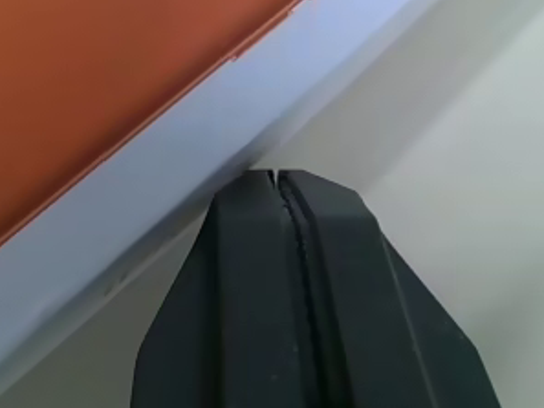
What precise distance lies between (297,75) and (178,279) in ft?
0.102

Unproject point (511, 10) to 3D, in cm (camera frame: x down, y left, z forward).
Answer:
(-3.7, -4.5, 13.8)

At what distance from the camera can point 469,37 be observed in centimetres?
13.4

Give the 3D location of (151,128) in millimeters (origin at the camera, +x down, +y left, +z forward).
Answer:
(-9, 14, 82)

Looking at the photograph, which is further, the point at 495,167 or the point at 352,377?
the point at 495,167

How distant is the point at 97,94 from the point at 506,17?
0.085 meters

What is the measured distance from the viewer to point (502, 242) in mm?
124

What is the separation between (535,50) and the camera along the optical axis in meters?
0.137

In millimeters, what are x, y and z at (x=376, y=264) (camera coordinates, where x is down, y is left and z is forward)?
(6, -10, 71)

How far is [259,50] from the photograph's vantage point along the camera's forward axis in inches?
3.45

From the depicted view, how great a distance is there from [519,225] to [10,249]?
3.36 inches

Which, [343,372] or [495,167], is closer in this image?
[343,372]

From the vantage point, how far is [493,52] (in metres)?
0.134

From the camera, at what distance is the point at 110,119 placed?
0.284 feet

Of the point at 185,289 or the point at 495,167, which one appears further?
the point at 495,167

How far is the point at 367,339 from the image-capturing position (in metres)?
0.064

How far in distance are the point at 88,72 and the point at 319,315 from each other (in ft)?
0.143

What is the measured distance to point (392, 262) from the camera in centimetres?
7.4

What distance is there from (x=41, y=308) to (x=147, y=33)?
3.8 cm

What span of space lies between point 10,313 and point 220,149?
0.029 m

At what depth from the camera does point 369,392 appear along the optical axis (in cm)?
6.0
